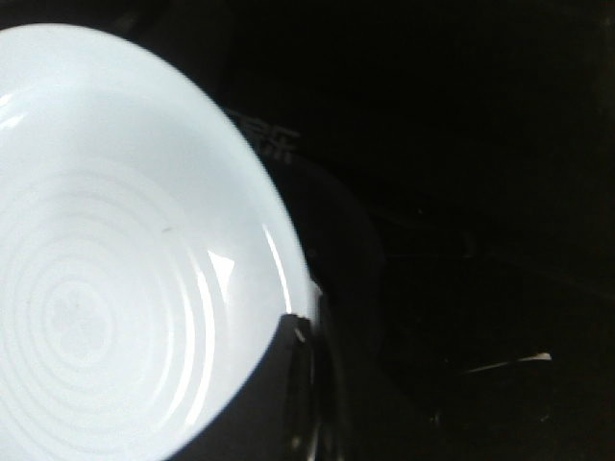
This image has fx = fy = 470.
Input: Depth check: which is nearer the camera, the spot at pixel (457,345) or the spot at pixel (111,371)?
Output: That would be the spot at pixel (111,371).
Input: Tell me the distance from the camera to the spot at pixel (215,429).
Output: 0.069 m or so.
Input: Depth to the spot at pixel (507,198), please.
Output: Approximately 0.183 m.
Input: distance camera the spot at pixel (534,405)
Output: It's 0.176 m away.
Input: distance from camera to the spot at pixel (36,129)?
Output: It's roughly 0.150 m from the lens.
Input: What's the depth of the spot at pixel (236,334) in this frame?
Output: 0.139 m, roughly.
